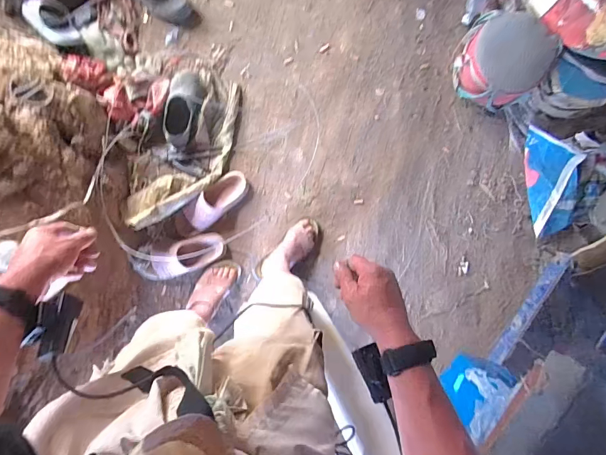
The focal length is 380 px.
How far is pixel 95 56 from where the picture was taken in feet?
3.914

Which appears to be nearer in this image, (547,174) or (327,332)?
(327,332)

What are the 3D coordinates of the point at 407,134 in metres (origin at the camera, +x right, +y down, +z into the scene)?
(0.372, -0.330, 1.326)

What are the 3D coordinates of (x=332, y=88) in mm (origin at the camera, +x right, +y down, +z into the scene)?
(104, -481, 1294)

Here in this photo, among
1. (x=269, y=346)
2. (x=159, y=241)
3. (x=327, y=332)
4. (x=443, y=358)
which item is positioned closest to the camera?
(x=269, y=346)

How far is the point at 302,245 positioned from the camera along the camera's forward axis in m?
1.280

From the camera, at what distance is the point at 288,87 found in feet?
4.270

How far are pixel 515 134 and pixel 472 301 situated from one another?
63.6cm

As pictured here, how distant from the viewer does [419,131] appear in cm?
132.8

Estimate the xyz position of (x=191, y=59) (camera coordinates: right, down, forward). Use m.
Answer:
(-0.380, -0.571, 1.292)

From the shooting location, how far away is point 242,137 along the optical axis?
1.292m

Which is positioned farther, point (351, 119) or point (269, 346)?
point (351, 119)

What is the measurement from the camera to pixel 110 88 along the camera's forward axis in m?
1.187

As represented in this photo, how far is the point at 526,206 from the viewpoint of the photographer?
4.514 feet

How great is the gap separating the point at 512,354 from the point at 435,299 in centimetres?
36.8

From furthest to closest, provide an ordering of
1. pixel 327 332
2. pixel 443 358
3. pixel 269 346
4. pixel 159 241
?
pixel 443 358
pixel 159 241
pixel 327 332
pixel 269 346

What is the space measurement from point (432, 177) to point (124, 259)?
105.3cm

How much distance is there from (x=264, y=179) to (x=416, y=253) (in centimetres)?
61.0

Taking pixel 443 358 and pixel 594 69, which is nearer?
pixel 594 69

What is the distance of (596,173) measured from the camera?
134.7 centimetres

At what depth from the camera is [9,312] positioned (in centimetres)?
40.4

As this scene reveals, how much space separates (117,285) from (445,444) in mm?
1039

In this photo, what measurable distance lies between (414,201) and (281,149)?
0.504m
